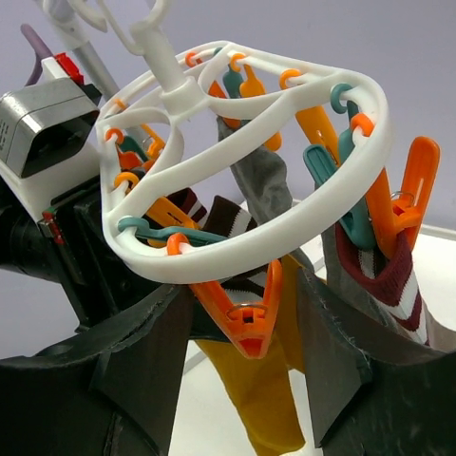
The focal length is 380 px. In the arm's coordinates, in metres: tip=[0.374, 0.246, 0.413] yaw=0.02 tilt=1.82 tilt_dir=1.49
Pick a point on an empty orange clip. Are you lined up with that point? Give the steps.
Empty orange clip: at (251, 319)
Spot straight below the gripper: (259, 305)
Gap right in the image ≈ -0.004 m
Gap up in the image ≈ -0.007 m
Image right, in the arm's axes = (cos(yaw), sin(yaw)) = (cos(0.02), sin(0.02)) = (1.000, 0.020)
Image up, in the arm's axes = (-sin(yaw), cos(yaw)) = (-0.020, 1.000)
Move = gap right · image right + gap up · image up = -0.004 · (1.000, 0.020) + (-0.007) · (-0.020, 1.000) = (-0.004, -0.007) m
Target = tip + move = (0.374, 0.246) + (-0.004, -0.007) = (0.370, 0.239) m
Length of the move = √((-0.004)² + (-0.007)²) = 0.008 m
Lined up (within 0.02 m)? 0.008 < 0.02, so yes
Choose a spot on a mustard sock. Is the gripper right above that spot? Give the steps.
Mustard sock: at (259, 404)
Spot straight below the gripper: (259, 305)
Gap right in the image ≈ -0.058 m
Gap up in the image ≈ 0.045 m (measured parallel to the ground, though from here the point appears below the landing spot)
Image right, in the arm's axes = (cos(yaw), sin(yaw)) = (cos(0.02), sin(0.02)) = (1.000, 0.020)
Image up, in the arm's axes = (-sin(yaw), cos(yaw)) = (-0.020, 1.000)
Move = gap right · image right + gap up · image up = -0.058 · (1.000, 0.020) + 0.045 · (-0.020, 1.000) = (-0.059, 0.044) m
Target = tip + move = (0.374, 0.246) + (-0.059, 0.044) = (0.315, 0.290) m
Length of the move = √((-0.059)² + 0.044²) = 0.074 m
Lined up (within 0.02 m)? 0.074 ≥ 0.02, so no
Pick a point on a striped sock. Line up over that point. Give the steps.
Striped sock: at (389, 280)
Spot straight below the gripper: (259, 305)
Gap right in the image ≈ 0.054 m
Gap up in the image ≈ 0.005 m
Image right, in the arm's axes = (cos(yaw), sin(yaw)) = (cos(0.02), sin(0.02)) = (1.000, 0.020)
Image up, in the arm's axes = (-sin(yaw), cos(yaw)) = (-0.020, 1.000)
Move = gap right · image right + gap up · image up = 0.054 · (1.000, 0.020) + 0.005 · (-0.020, 1.000) = (0.054, 0.006) m
Target = tip + move = (0.374, 0.246) + (0.054, 0.006) = (0.428, 0.252) m
Length of the move = √(0.054² + 0.006²) = 0.054 m
Lined up to begin with (within 0.02 m)? 0.054 ≥ 0.02, so no
